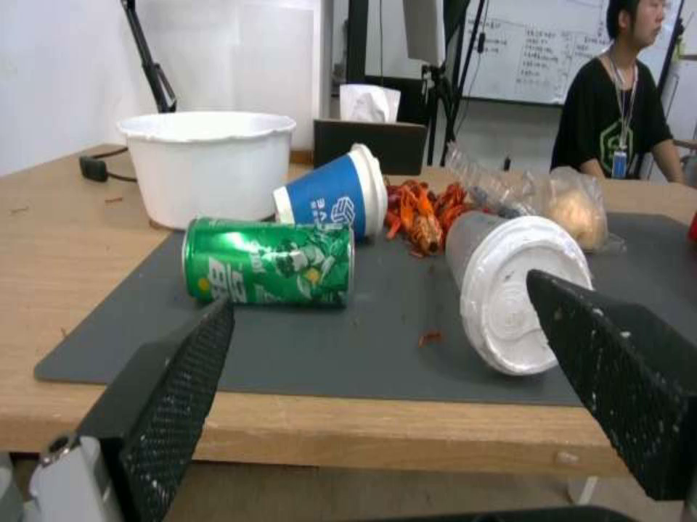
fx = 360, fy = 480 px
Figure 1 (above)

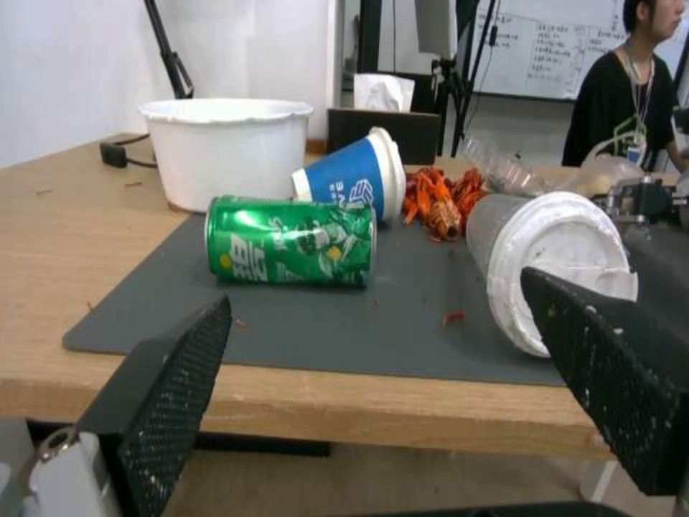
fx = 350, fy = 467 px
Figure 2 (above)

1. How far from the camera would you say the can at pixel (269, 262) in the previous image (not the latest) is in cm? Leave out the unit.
29.1
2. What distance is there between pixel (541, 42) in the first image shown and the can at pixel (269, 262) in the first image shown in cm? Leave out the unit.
267.4
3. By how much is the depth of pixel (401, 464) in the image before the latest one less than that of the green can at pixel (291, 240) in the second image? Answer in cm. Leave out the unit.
6.9
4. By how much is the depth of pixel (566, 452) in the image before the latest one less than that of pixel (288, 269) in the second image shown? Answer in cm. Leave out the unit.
8.0
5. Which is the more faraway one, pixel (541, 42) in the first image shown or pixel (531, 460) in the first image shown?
pixel (541, 42) in the first image shown
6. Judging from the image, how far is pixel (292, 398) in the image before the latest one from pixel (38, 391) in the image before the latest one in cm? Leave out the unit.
16.6
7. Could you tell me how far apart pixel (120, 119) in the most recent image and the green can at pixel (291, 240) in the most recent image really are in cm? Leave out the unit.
74.1
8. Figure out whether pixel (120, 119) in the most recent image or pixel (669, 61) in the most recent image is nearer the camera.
pixel (120, 119) in the most recent image
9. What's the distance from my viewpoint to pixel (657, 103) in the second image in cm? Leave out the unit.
170.7
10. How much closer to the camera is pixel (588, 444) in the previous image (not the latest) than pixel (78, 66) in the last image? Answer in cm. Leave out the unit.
55.5
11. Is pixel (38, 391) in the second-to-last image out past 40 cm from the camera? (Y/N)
N
